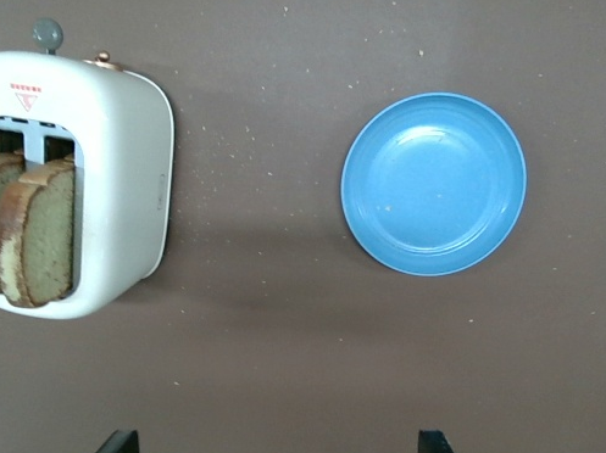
1. Hey, how wide's the blue plate, in cm?
About 19.9 cm
2. For the blue plate and the toaster, whose distance to the camera is larger?
The blue plate
